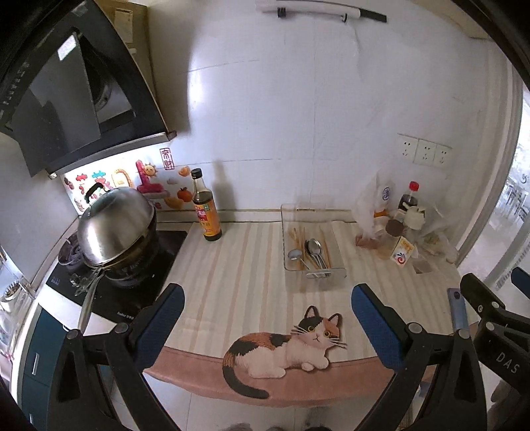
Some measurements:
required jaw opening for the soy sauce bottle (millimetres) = 62
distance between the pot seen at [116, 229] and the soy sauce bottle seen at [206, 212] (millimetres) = 280
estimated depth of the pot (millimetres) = 438
